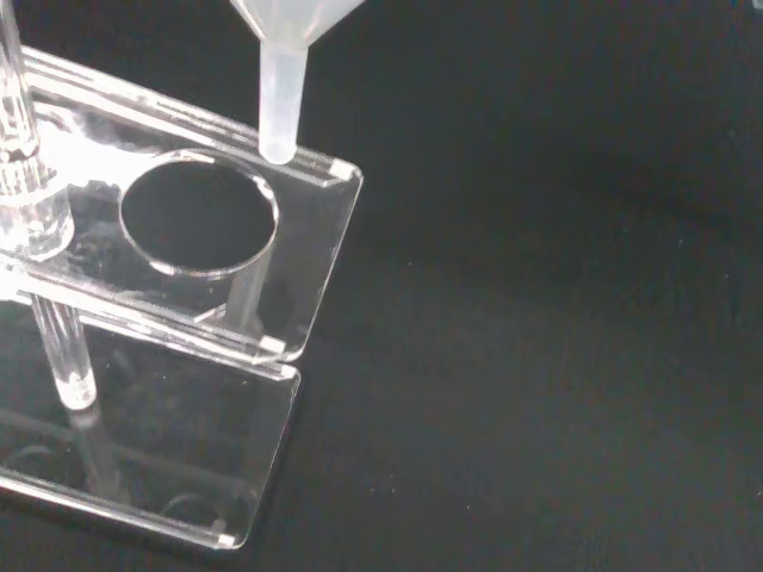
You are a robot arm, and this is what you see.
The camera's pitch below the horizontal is 55 deg.
